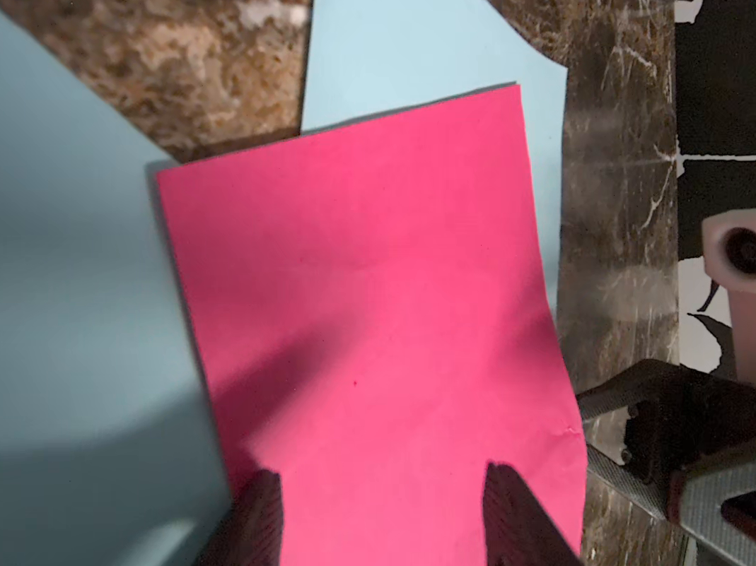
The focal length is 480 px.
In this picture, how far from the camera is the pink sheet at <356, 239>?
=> The camera sees the pink sheet at <356, 239> at a depth of 11.6 centimetres.
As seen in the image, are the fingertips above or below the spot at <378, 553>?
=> In the image, the fingertips are above the spot at <378, 553>.
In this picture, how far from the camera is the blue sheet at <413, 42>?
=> The camera sees the blue sheet at <413, 42> at a depth of 13.3 centimetres.
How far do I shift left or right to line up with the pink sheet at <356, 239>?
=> The left/right gap between the gripper fingers and the pink sheet at <356, 239> measures 0.5 centimetres to the left.
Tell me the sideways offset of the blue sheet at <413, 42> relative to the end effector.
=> Seen from the wrist camera, the blue sheet at <413, 42> is offset from the fingertips by 1.0 centimetres to the right.
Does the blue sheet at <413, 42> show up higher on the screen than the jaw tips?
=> Yes.
